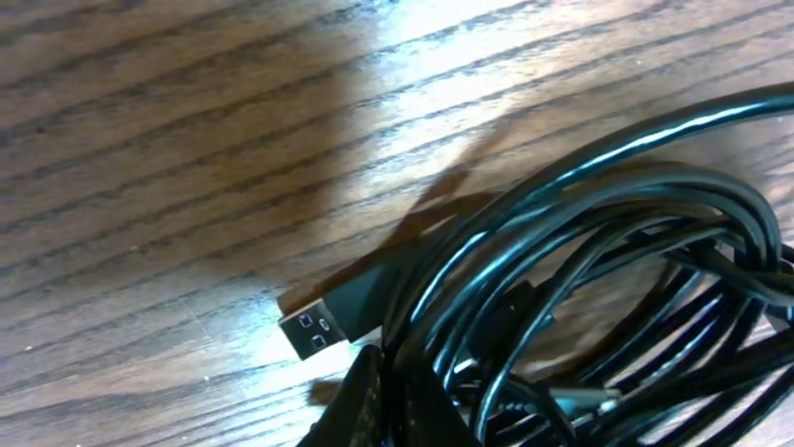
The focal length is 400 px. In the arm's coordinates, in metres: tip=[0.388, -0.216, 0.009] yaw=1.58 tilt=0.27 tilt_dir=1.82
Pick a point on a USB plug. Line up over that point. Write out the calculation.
USB plug: at (321, 328)
Spot straight below the gripper: (380, 331)
Offset right in the image ≈ -0.015 m
Offset up in the image ≈ 0.004 m
Image right, in the arm's axes = (cos(yaw), sin(yaw)) = (cos(1.58), sin(1.58)) = (-0.009, 1.000)
Image up, in the arm's axes = (-sin(yaw), cos(yaw)) = (-1.000, -0.009)
Move = offset right × image right + offset up × image up = -0.015 × (-0.009, 1.000) + 0.004 × (-1.000, -0.009) = (-0.004, -0.015) m
Target = tip + move = (0.388, -0.216) + (-0.004, -0.015) = (0.384, -0.231) m
Distance to move = √((-0.004)² + (-0.015)²) = 0.016 m
Lined up to begin with (within 0.02 m)? 0.016 < 0.02, so yes
